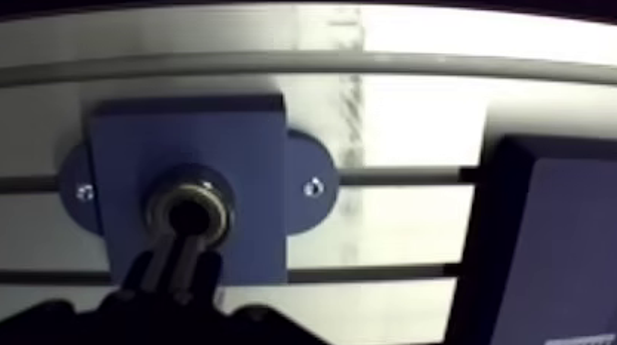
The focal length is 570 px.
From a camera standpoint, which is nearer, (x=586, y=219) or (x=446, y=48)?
(x=446, y=48)

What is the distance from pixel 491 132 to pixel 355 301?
0.103 meters

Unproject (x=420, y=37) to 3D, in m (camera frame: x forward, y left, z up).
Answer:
(0.223, -0.046, 0.055)

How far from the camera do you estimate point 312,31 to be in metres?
0.219

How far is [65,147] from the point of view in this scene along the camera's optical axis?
22.9 cm

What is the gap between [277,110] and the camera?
0.209m

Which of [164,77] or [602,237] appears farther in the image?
[602,237]

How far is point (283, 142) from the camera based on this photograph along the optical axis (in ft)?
0.691

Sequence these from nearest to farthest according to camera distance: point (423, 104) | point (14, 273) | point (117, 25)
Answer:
point (117, 25)
point (423, 104)
point (14, 273)

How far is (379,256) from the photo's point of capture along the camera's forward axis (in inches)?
10.25

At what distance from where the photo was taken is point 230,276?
0.230 m

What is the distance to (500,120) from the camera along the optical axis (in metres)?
0.240

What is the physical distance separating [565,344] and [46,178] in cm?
28.6

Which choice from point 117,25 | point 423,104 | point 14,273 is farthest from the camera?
point 14,273

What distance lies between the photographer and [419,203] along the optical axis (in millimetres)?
252

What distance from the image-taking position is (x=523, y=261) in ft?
0.863

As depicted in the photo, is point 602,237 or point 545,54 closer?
point 545,54

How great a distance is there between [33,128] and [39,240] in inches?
2.21

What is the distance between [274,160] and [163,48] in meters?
0.063

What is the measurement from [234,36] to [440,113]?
0.091 meters

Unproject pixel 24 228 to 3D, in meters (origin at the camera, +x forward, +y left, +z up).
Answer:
(0.241, 0.133, -0.025)

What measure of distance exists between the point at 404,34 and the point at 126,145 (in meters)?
0.117

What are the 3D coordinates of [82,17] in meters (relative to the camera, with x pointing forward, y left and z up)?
(0.208, 0.090, 0.063)
